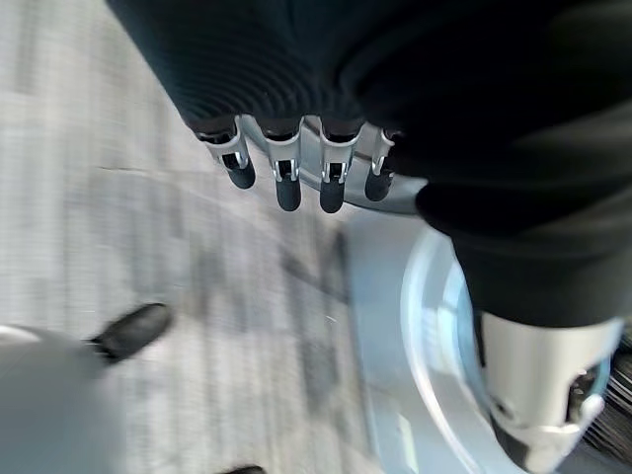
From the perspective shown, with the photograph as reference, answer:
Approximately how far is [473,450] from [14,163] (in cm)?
72.3

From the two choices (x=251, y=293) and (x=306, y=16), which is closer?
(x=306, y=16)

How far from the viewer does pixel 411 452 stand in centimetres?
42.9

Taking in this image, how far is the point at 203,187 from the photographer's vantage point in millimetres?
536

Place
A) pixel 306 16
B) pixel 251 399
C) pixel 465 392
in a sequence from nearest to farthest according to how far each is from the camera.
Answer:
pixel 306 16
pixel 465 392
pixel 251 399

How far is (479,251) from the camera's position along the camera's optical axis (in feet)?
0.212

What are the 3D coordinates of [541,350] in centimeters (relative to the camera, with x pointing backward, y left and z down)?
(-10.5, -7.5, 3.3)

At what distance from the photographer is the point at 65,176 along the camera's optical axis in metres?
0.469

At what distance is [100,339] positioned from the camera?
45.0 centimetres

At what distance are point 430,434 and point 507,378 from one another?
331mm

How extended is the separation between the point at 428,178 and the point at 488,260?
22 millimetres

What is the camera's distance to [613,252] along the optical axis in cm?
5.3

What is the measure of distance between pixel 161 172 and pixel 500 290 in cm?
56.1

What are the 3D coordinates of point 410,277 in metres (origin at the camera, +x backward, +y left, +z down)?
(-0.423, -0.121, 0.033)

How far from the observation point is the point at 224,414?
19.86 inches

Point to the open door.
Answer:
(425,297)

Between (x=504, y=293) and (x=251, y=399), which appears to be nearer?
(x=504, y=293)

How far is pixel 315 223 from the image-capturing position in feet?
1.991
